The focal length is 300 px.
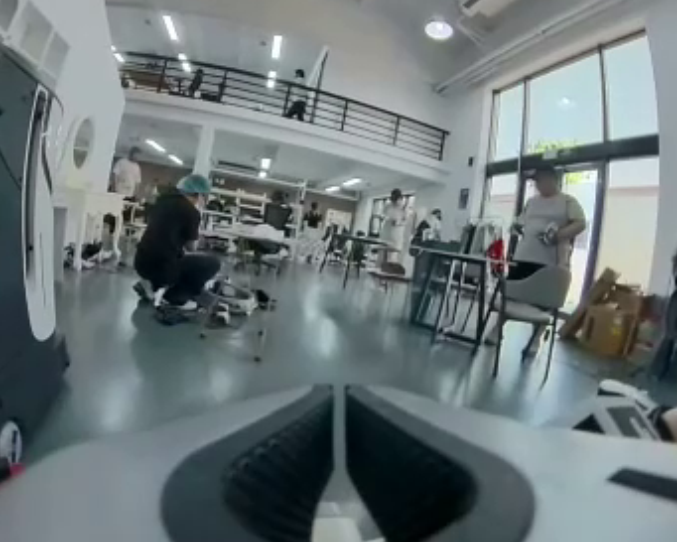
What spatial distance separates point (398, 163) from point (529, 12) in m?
3.813

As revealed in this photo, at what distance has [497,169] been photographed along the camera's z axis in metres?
5.233

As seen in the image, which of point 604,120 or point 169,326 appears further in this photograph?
point 604,120

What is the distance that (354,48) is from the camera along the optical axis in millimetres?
5278

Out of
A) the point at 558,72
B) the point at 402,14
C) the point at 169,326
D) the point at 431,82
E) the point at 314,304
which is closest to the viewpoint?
the point at 169,326

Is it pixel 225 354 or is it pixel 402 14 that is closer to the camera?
pixel 225 354

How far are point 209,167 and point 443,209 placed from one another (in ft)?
16.257

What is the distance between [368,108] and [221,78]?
3.076 metres

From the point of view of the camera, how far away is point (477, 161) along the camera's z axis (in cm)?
544.5

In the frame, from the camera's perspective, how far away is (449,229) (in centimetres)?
619.1

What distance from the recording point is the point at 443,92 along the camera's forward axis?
19.797 feet

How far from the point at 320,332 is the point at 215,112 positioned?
461.3 cm

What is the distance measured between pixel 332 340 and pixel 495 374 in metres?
1.117

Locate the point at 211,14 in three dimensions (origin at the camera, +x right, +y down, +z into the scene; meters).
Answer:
(-2.450, -4.804, 4.244)

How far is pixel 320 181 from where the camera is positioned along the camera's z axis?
6950 millimetres

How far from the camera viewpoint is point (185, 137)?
5295 mm

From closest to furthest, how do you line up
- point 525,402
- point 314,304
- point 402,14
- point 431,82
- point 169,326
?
1. point 525,402
2. point 169,326
3. point 314,304
4. point 402,14
5. point 431,82

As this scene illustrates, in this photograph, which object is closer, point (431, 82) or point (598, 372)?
point (598, 372)

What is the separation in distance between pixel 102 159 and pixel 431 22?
5512 millimetres

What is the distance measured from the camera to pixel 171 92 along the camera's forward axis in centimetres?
456.9

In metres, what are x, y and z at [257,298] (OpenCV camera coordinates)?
(-0.674, 0.236, 2.445)

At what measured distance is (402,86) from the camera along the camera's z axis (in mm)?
5788

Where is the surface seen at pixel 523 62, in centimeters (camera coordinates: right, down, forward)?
(327.5, -359.9, 401.8)
